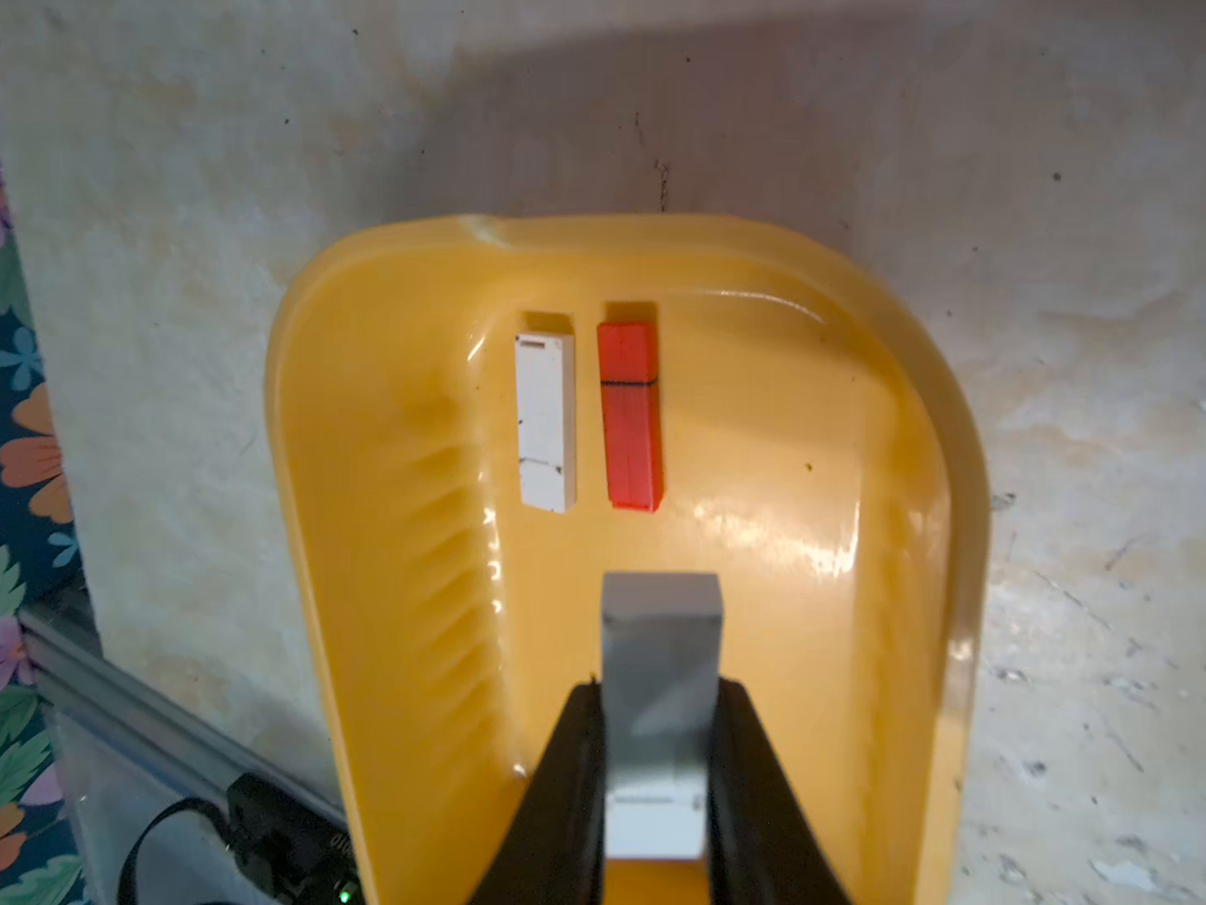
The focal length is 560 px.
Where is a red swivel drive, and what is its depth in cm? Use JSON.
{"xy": [629, 349], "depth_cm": 15.8}
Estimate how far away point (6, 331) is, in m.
0.35
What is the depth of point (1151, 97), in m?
0.12
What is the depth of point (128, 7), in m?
0.21
